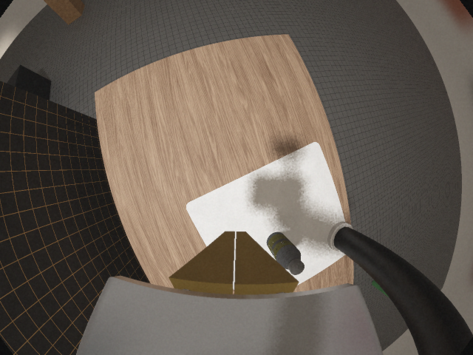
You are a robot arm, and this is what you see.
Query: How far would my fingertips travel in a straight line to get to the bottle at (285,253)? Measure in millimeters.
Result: 265 millimeters
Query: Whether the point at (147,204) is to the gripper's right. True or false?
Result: False
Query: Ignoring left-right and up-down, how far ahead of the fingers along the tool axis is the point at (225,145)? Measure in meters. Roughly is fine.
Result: 0.32 meters
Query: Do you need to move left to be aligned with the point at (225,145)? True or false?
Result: True
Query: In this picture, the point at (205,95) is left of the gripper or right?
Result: Left
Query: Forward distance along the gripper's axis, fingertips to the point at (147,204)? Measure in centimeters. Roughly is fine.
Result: 25 centimeters
